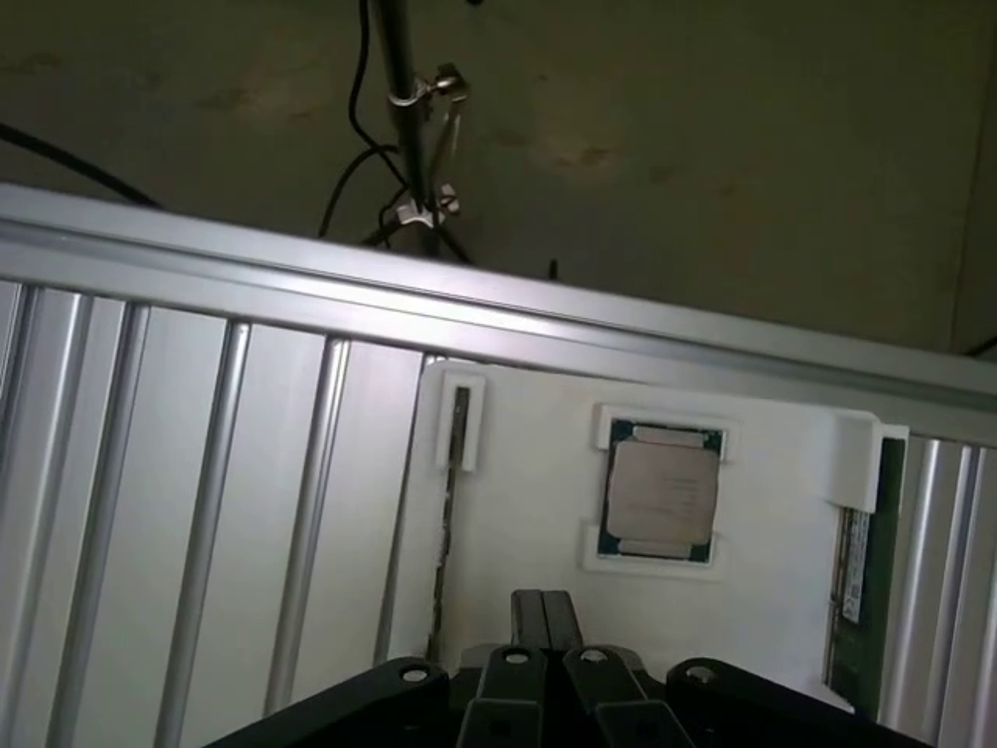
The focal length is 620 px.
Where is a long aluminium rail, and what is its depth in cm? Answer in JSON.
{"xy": [468, 296], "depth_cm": 25.3}
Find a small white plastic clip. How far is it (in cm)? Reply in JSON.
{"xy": [854, 460], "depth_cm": 24.4}
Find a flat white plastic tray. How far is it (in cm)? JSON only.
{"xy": [514, 530], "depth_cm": 24.4}
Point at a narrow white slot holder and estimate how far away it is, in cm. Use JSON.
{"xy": [458, 424], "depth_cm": 22.2}
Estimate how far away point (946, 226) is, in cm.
121.8
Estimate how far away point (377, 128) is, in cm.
110.1
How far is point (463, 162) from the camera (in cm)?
111.6
